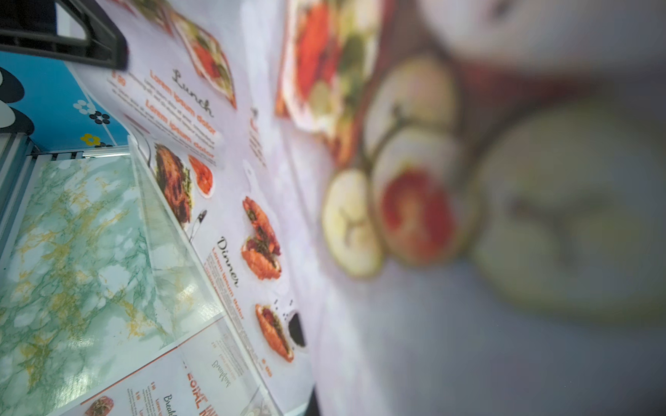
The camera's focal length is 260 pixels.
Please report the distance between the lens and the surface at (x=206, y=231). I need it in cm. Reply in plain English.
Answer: The distance from the camera to the surface at (x=206, y=231) is 15.7 centimetres.
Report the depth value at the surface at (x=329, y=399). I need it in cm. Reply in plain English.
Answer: Looking through the camera, the surface at (x=329, y=399) is about 7.7 centimetres away.
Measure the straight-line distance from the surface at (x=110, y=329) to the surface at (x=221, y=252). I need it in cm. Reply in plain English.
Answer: The 3D distance between the surface at (x=110, y=329) and the surface at (x=221, y=252) comes to 37.2 centimetres.
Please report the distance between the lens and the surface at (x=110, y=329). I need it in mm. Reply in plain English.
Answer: The depth of the surface at (x=110, y=329) is 379 millimetres.
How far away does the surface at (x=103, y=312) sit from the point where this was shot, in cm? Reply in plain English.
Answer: The surface at (x=103, y=312) is at a depth of 38.7 centimetres.
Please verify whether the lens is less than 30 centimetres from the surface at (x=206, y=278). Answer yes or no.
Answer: yes
